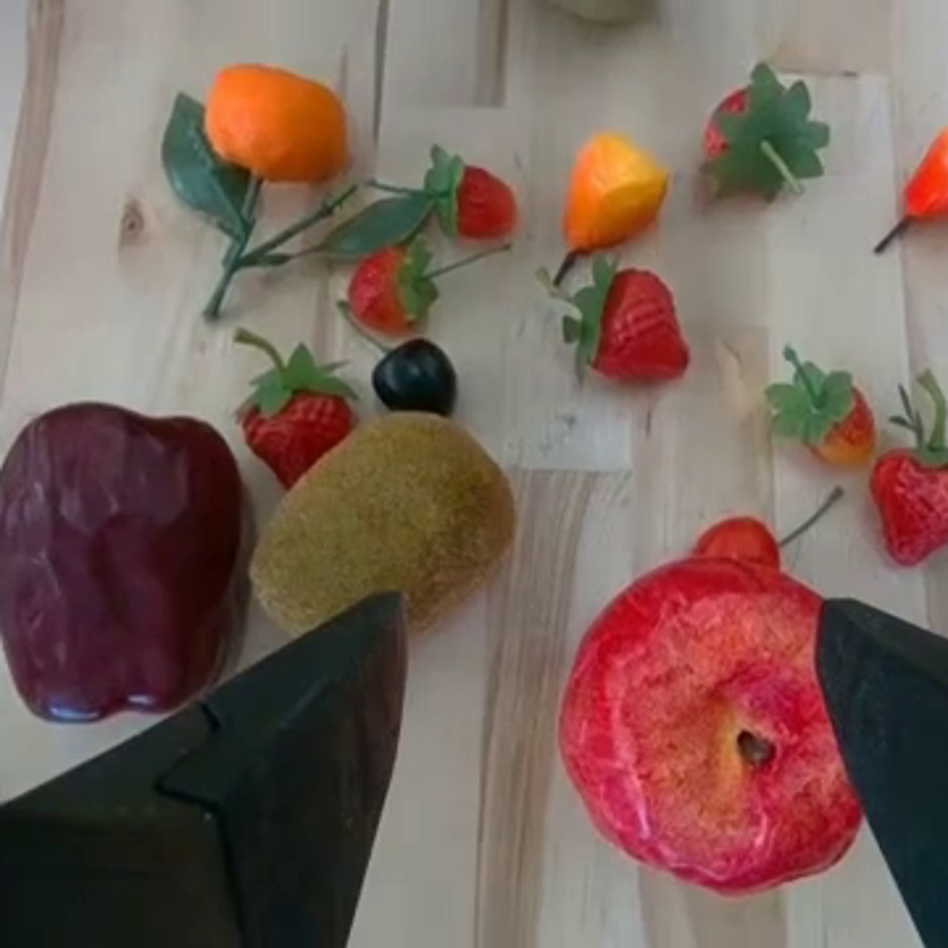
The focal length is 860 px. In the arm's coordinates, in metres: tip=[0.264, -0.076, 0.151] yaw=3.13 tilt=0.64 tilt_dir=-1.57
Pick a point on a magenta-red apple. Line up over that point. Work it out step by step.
Magenta-red apple: pixel (707, 717)
Where the gripper would land: (585, 679)
Error right in the picture ≈ 0.025 m
Error up in the picture ≈ -0.010 m
Picture right, in the arm's axes = (cos(yaw), sin(yaw)) = (cos(3.13), sin(3.13)) = (-1.000, 0.012)
Picture up, in the arm's axes = (-sin(yaw), cos(yaw)) = (-0.012, -1.000)
Move = error right × picture right + error up × picture up = 0.025 × (-1.000, 0.012) + (-0.010) × (-0.012, -1.000) = (-0.025, 0.010) m
Target = tip + move = (0.264, -0.076) + (-0.025, 0.010) = (0.239, -0.066) m
Length of the move = √((-0.025)² + 0.010²) = 0.027 m
Lined up before moving (within 0.02 m)? 0.027 ≥ 0.02, so no
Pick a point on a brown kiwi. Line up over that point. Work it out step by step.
Brown kiwi: pixel (385, 514)
Where the gripper would land: (585, 679)
Error right in the picture ≈ -0.048 m
Error up in the picture ≈ 0.040 m
Picture right, in the arm's axes = (cos(yaw), sin(yaw)) = (cos(3.13), sin(3.13)) = (-1.000, 0.012)
Picture up, in the arm's axes = (-sin(yaw), cos(yaw)) = (-0.012, -1.000)
Move = error right × picture right + error up × picture up = -0.048 × (-1.000, 0.012) + 0.040 × (-0.012, -1.000) = (0.048, -0.041) m
Target = tip + move = (0.264, -0.076) + (0.048, -0.041) = (0.312, -0.117) m
Length of the move = √(0.048² + (-0.041)²) = 0.063 m
Lined up before moving (within 0.02 m)? 0.063 ≥ 0.02, so no
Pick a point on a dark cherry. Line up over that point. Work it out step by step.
Dark cherry: pixel (417, 375)
Where the gripper would land: (585, 679)
Error right in the picture ≈ -0.047 m
Error up in the picture ≈ 0.090 m
Picture right, in the arm's axes = (cos(yaw), sin(yaw)) = (cos(3.13), sin(3.13)) = (-1.000, 0.012)
Picture up, in the arm's axes = (-sin(yaw), cos(yaw)) = (-0.012, -1.000)
Move = error right × picture right + error up × picture up = -0.047 × (-1.000, 0.012) + 0.090 × (-0.012, -1.000) = (0.046, -0.091) m
Target = tip + move = (0.264, -0.076) + (0.046, -0.091) = (0.310, -0.167) m
Length of the move = √(0.046² + (-0.091)²) = 0.102 m
Lined up before moving (within 0.02 m)? 0.102 ≥ 0.02, so no
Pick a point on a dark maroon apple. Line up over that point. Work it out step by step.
Dark maroon apple: pixel (111, 556)
Where the gripper would land: (585, 679)
Error right in the picture ≈ -0.115 m
Error up in the picture ≈ 0.029 m
Picture right, in the arm's axes = (cos(yaw), sin(yaw)) = (cos(3.13), sin(3.13)) = (-1.000, 0.012)
Picture up, in the arm's axes = (-sin(yaw), cos(yaw)) = (-0.012, -1.000)
Move = error right × picture right + error up × picture up = -0.115 × (-1.000, 0.012) + 0.029 × (-0.012, -1.000) = (0.115, -0.030) m
Target = tip + move = (0.264, -0.076) + (0.115, -0.030) = (0.379, -0.106) m
Length of the move = √(0.115² + (-0.030)²) = 0.119 m
Lined up before moving (within 0.02 m)? 0.119 ≥ 0.02, so no
